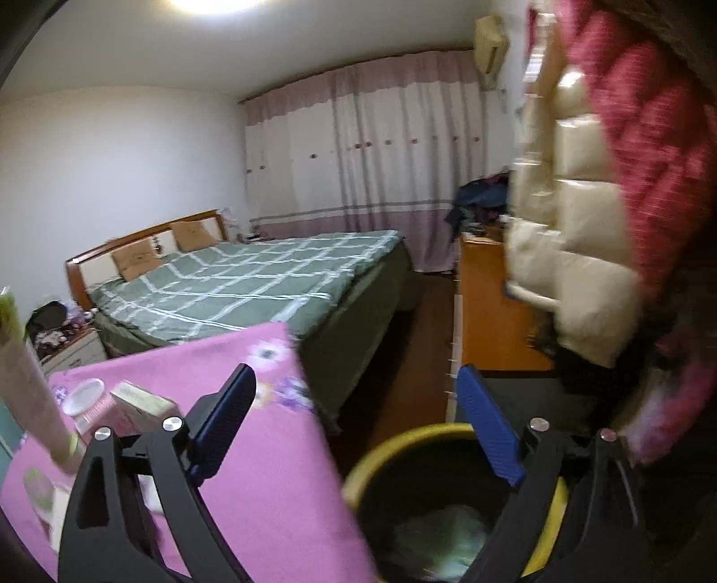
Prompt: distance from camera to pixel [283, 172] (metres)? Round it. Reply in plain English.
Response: I'd estimate 3.1 meters.

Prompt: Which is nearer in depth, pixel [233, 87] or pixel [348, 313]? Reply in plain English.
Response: Looks like pixel [348, 313].

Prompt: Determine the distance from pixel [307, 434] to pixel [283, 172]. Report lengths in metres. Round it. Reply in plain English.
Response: My estimate is 3.4 meters.

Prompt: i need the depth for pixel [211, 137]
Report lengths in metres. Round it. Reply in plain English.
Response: Roughly 2.6 meters from the viewpoint.

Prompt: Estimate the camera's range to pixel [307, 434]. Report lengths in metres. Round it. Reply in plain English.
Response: Maybe 0.3 meters.

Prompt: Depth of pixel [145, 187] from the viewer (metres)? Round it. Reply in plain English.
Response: I'd say 2.0 meters.

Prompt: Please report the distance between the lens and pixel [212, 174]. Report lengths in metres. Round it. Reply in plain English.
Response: I'd say 2.7 meters.

